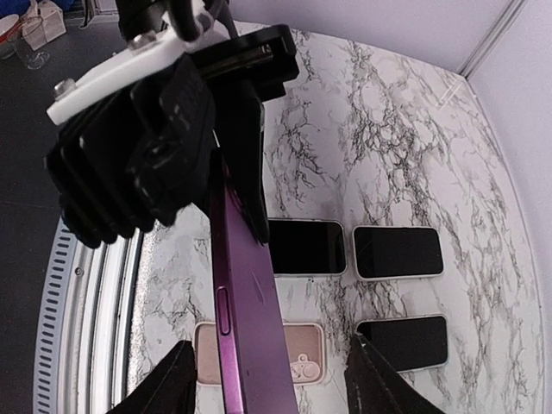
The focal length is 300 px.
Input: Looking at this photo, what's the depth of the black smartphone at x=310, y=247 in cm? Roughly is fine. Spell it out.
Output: thirty-seven centimetres
